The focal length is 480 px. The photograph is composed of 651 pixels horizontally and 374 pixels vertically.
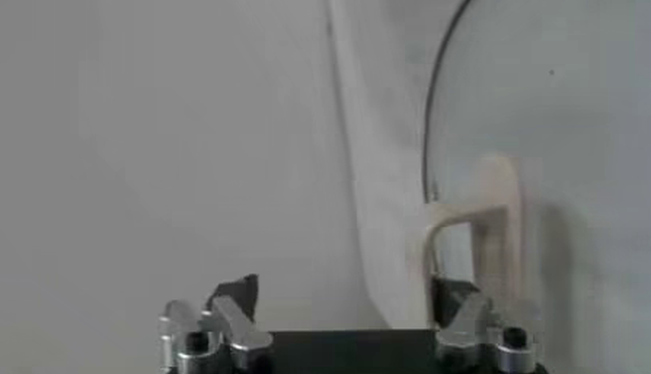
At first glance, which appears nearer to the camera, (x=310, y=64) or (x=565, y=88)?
(x=565, y=88)

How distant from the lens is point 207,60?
1.867ft

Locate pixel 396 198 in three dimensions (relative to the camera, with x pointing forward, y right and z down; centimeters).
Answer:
(45.8, 6.8, 1.1)

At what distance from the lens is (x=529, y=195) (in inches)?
10.48

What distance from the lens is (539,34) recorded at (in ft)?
0.706

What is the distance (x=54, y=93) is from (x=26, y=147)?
0.070 meters

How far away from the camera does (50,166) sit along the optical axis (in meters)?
0.549

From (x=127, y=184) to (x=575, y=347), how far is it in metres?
0.499

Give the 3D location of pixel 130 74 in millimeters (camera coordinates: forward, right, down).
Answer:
(554, -230, -132)

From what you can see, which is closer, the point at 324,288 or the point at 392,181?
the point at 392,181

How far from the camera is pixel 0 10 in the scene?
51.7 cm

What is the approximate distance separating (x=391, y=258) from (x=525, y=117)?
0.299 m

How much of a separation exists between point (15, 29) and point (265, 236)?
1.229ft

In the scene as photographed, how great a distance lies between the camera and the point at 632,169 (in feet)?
0.588

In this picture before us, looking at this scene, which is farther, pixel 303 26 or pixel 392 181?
pixel 303 26

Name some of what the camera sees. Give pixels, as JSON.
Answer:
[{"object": "handle", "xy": [481, 213]}]

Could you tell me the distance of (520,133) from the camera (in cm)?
24.3

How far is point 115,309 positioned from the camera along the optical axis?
0.586 meters
